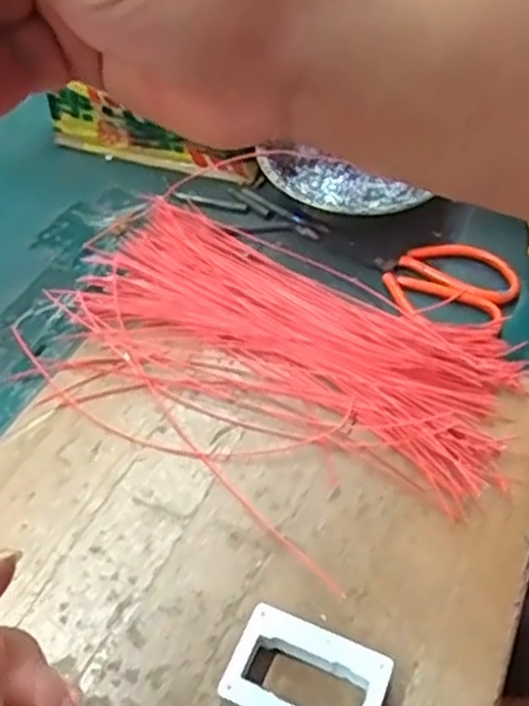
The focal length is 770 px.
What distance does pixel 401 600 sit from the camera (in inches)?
13.68

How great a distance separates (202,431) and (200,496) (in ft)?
0.124

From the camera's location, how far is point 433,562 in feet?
1.174

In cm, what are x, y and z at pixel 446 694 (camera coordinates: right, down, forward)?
(7.4, 13.9, 31.9)

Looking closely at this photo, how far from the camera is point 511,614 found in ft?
1.122

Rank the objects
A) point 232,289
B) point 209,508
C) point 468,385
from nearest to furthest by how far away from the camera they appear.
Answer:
point 209,508 → point 468,385 → point 232,289

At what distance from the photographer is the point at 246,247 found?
1.595 feet

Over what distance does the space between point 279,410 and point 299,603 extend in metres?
0.105

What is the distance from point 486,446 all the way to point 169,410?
16.5 cm

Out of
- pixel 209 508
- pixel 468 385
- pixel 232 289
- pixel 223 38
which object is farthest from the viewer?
pixel 232 289

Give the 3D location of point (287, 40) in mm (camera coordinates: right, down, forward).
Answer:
(5, -68, 165)

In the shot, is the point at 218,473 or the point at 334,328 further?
the point at 334,328

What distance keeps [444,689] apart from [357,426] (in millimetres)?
131

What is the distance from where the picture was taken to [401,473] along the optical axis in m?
0.388

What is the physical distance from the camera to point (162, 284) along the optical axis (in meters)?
0.462

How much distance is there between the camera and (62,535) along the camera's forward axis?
0.366 metres

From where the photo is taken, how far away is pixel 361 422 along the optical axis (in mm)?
402

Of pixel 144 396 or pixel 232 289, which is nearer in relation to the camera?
pixel 144 396

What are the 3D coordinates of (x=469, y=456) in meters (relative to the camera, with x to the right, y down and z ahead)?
(0.103, 0.052, 0.385)

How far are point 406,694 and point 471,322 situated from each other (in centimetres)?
22.4

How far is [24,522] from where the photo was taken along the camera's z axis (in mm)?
370

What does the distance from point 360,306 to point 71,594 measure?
0.218 metres

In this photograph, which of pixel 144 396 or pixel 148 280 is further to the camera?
pixel 148 280
